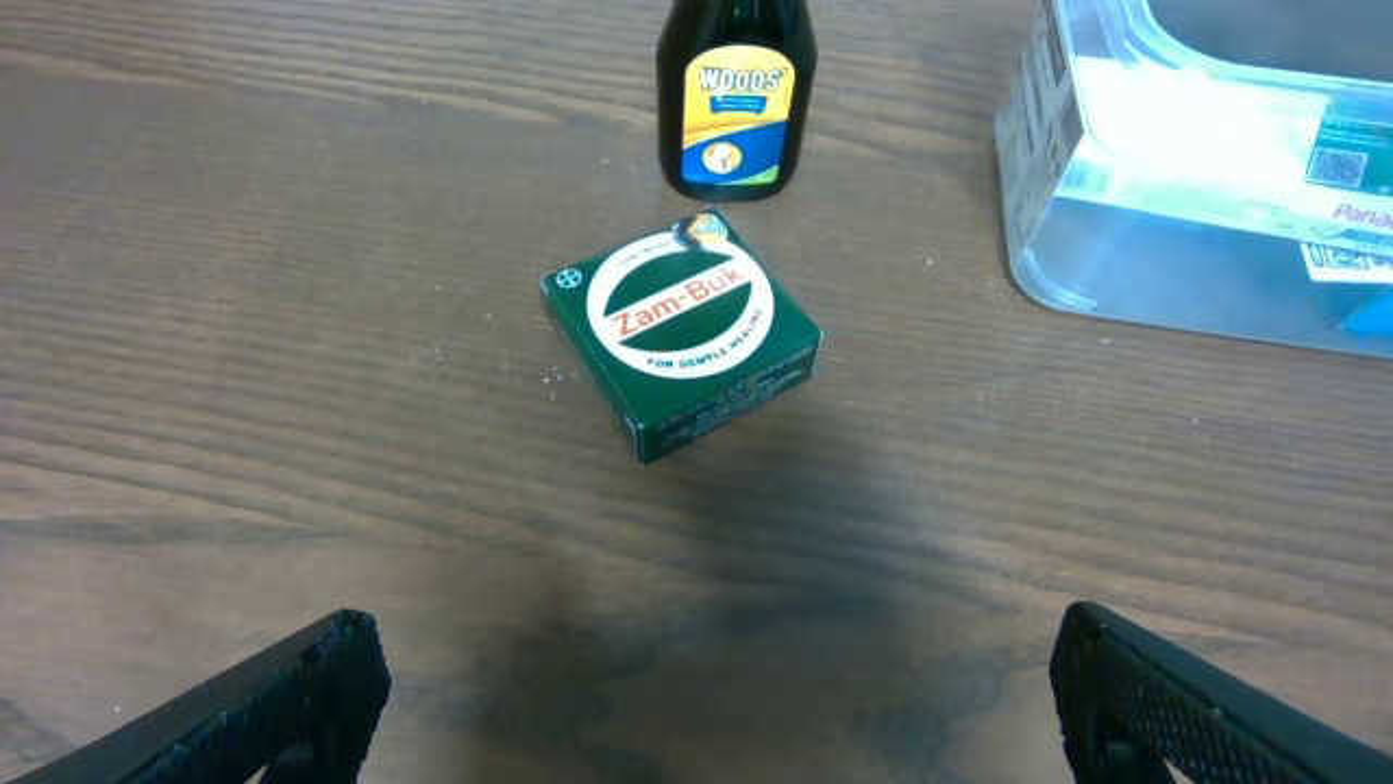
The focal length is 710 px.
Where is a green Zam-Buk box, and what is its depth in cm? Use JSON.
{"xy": [684, 345], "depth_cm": 20.7}
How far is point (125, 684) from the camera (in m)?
0.178
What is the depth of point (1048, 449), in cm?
22.1
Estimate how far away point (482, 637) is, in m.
0.187
